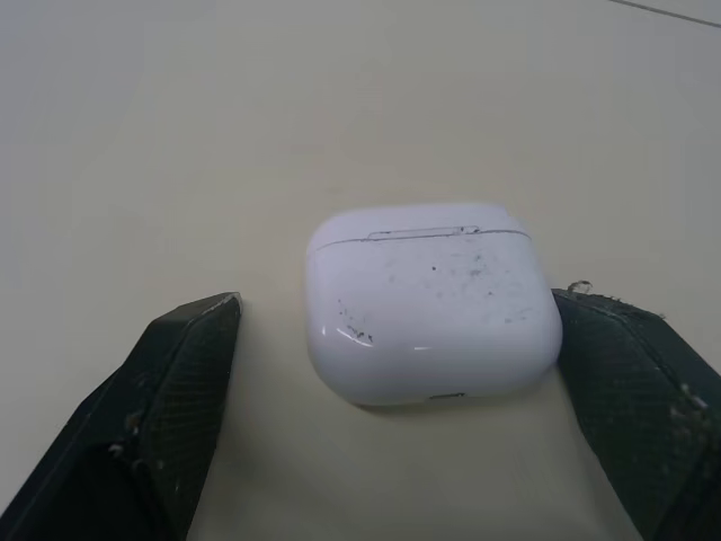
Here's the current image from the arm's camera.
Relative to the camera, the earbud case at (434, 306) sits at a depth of 8.0 cm.
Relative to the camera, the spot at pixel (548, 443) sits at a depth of 8.8 cm.
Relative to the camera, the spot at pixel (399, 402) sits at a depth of 8.4 cm.
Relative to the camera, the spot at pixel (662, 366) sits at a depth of 6.1 cm.
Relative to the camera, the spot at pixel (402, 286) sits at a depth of 8.2 cm.
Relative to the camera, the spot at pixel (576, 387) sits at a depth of 7.9 cm.
